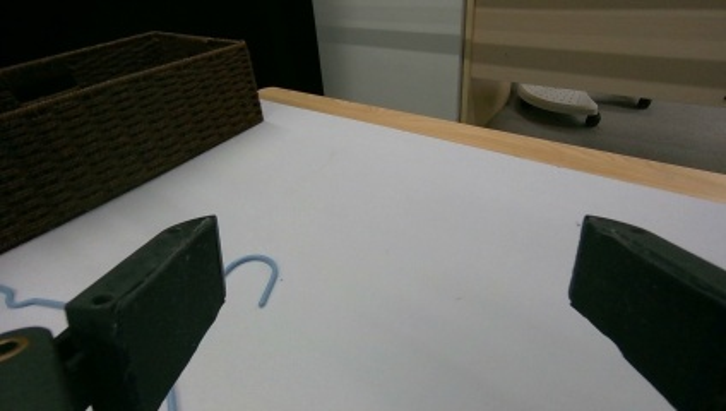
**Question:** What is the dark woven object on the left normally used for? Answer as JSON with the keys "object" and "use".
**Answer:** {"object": "basket", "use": "holding or storing things"}

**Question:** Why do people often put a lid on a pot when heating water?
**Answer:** A lid keeps the heat in, so the water boils sooner.

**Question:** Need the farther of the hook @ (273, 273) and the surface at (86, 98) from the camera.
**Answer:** It's the surface at (86, 98).

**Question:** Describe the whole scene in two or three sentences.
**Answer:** A white table with a light wooden edge fills most of the view, with a dark woven basket at the left and a thin blue object with a hooked end partly hidden behind the left gripper jaw. The gripper's two dark jaws are spread apart at the sides of the picture. Behind the table are pale panels, a grey floor and part of something on wheels.

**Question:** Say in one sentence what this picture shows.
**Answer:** A robot gripper's two dark jaws are open over a white tabletop, with a thin blue hooked object and a dark brown woven basket on the left.

